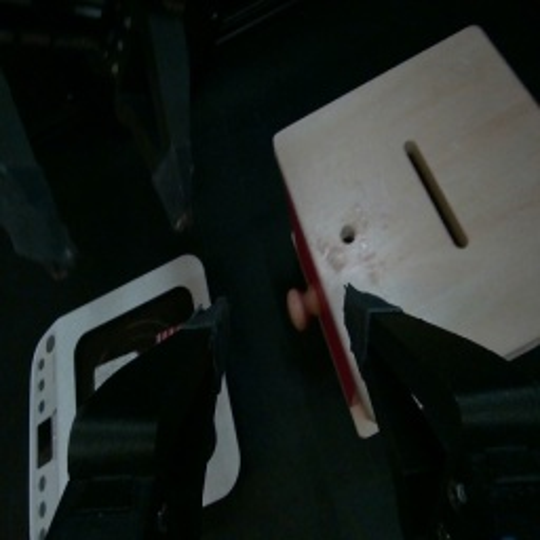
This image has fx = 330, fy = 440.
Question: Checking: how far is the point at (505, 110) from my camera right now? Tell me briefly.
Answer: Somewhere near 19.1 centimeters.

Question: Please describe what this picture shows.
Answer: The picture shows dark gripper fingers above a dark surface holding a pale wooden box with a slot, a round hole and a small knob on its red side, alongside a white panel-like object with a row of grey dots and a dark central area.

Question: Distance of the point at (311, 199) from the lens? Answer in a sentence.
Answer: The point at (311, 199) sits about 20.0 centimeters away.

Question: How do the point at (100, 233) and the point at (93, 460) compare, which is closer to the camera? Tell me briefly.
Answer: The point at (93, 460), by the look of it.

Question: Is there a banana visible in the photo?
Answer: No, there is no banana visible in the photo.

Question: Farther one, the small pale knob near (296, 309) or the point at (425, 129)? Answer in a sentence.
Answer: The small pale knob near (296, 309) is further.

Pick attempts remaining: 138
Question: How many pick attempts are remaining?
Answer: There are 138 pick attempts remaining.

